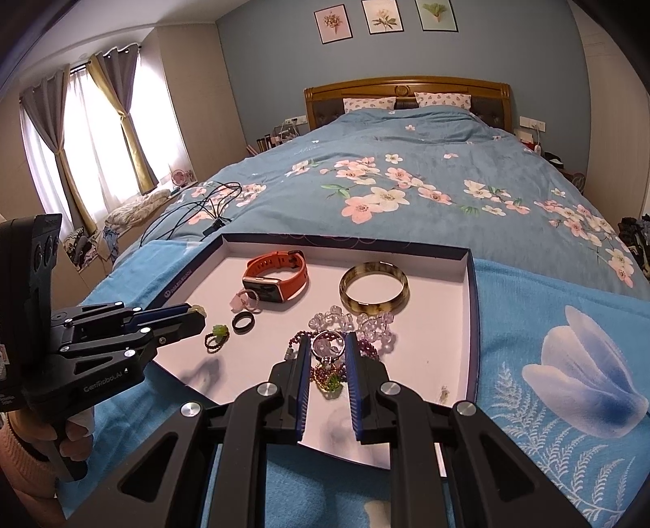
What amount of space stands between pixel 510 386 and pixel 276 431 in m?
0.16

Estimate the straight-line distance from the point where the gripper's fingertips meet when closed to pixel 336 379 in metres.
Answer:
0.04

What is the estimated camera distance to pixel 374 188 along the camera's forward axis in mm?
520

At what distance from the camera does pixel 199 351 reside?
0.668 feet

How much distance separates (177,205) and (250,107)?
2.06m

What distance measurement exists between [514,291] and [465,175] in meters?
0.66

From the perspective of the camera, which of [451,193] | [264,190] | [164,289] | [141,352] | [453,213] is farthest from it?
[264,190]

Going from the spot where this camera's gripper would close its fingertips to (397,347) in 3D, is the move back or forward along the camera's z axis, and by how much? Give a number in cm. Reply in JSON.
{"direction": "forward", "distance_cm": 4.7}

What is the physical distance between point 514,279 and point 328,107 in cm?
226.7

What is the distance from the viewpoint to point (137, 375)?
102 millimetres

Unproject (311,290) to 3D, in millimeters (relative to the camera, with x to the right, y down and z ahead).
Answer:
(-14, 8, 239)

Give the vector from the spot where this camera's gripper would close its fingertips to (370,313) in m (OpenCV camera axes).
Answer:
(0.035, -0.010, 0.070)

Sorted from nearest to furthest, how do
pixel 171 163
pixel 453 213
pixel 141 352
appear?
1. pixel 141 352
2. pixel 453 213
3. pixel 171 163

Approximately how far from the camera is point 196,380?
0.18 metres

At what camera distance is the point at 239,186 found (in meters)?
0.95

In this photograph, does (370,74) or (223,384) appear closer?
(223,384)

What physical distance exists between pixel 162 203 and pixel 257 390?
7.943ft

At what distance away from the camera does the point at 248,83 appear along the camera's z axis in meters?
1.99

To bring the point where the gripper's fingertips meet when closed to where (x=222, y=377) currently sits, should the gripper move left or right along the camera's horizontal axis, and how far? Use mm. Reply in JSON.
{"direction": "left", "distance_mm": 85}

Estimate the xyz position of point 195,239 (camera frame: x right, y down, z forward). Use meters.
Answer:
(-0.382, -0.121, 0.650)

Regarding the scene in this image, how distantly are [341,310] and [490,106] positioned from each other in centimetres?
210.1

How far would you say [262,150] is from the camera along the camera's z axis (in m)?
2.21

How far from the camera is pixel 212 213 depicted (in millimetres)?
765

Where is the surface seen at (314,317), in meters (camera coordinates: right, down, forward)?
(-0.010, 0.030, 0.204)

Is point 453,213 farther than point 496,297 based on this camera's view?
Yes

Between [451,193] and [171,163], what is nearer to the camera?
[451,193]

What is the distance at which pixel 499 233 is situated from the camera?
1.239ft
